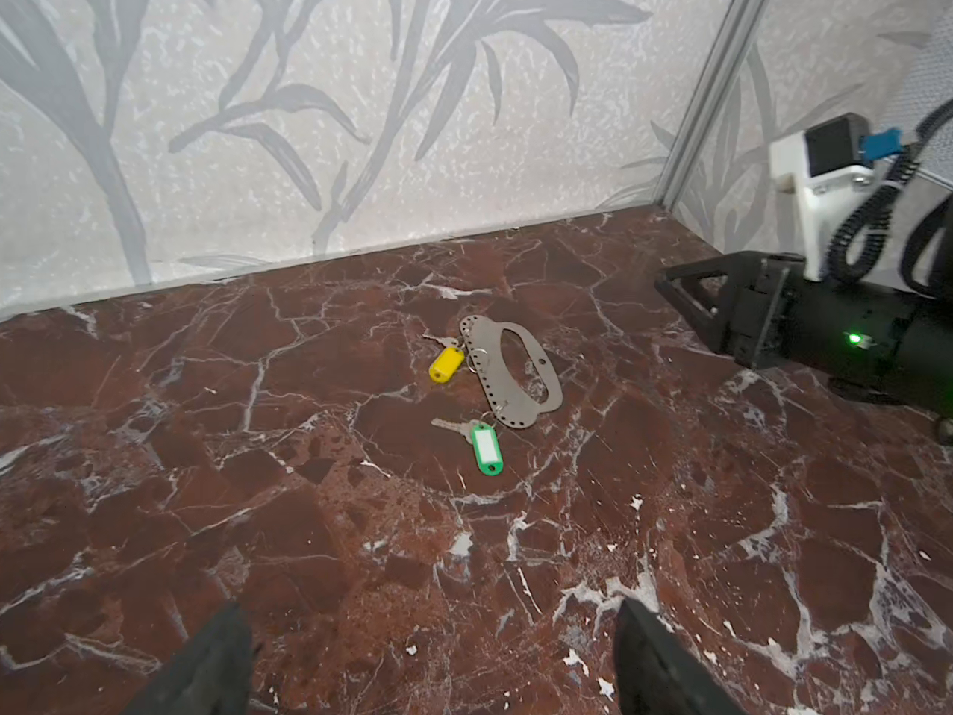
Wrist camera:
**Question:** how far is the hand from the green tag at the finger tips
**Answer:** 36.0cm

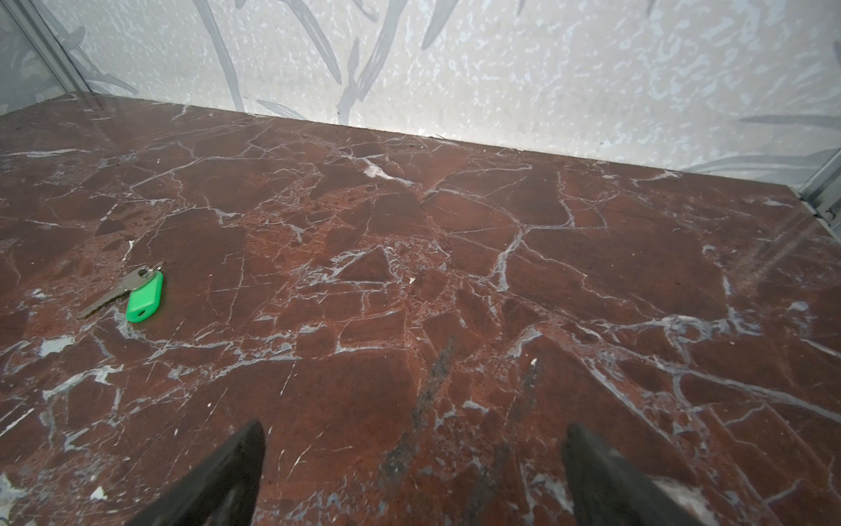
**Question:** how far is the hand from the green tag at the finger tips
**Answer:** 24.3cm

